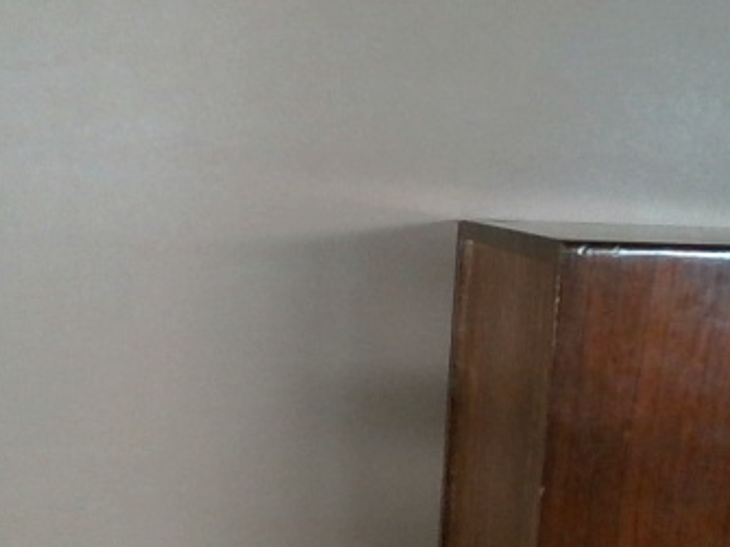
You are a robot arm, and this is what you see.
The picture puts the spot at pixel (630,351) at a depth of 0.385 m.
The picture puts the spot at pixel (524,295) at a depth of 0.430 m.
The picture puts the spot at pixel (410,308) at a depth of 0.590 m.
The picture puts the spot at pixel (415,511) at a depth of 0.605 m.
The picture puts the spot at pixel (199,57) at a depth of 0.558 m.
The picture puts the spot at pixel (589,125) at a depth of 0.590 m.
